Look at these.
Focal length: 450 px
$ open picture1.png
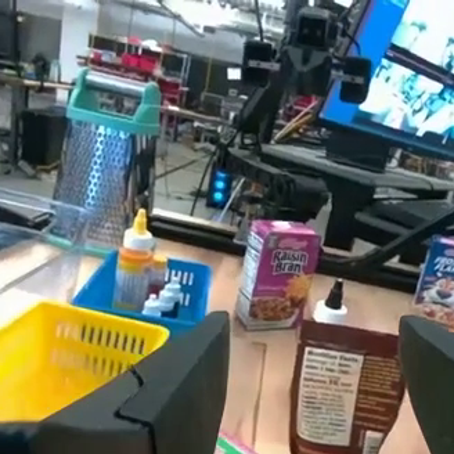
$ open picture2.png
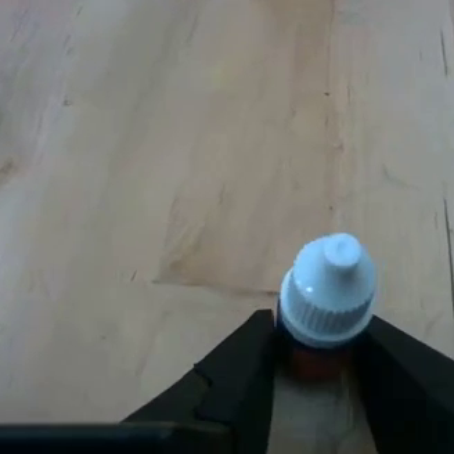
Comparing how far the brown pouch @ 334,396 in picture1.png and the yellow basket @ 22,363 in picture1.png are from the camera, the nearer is the brown pouch.
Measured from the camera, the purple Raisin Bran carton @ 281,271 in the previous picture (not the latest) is 53.1 cm away.
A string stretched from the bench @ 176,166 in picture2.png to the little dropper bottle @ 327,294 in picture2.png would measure 7.6 cm.
